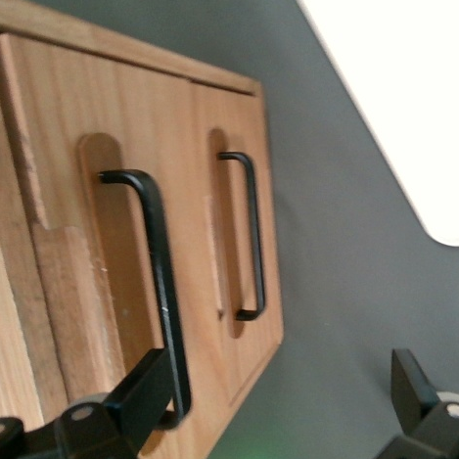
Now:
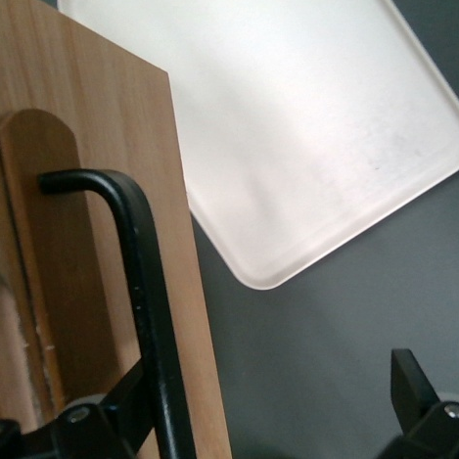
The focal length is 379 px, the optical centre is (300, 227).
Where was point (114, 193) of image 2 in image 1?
moved
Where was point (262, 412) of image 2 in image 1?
[428, 353]
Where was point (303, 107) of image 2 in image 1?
out of view
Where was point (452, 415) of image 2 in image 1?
on the gripper
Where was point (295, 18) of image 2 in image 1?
out of view
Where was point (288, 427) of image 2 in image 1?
[450, 368]
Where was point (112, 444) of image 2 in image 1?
on the gripper
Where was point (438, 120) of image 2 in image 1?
out of view
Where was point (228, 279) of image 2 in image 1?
[417, 233]
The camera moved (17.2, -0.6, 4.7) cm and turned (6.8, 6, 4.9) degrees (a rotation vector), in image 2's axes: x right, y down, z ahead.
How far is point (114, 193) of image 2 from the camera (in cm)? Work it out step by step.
Same point in image 1: it moved, so can't triangulate
Estimated depth ≈ 12.0 cm
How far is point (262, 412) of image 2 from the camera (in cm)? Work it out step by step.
Same point in image 1: (428, 353)
Lens distortion: small
Corrected for the turn = (428, 353) rotated by (-6.8, -6, -4.9) degrees = (402, 390)
Parallax in x = 402 - 262 = 140 px
Pixels from centre = 402 - 300 = 102 px
Depth = (focal length * move right - pixels from centre * move ahead) / parallax = (379 * 17.2 - 102 * 4.7) / 140 = (6518.8 - 479.4) / 140 = 6039.4 / 140 = 43.1 cm
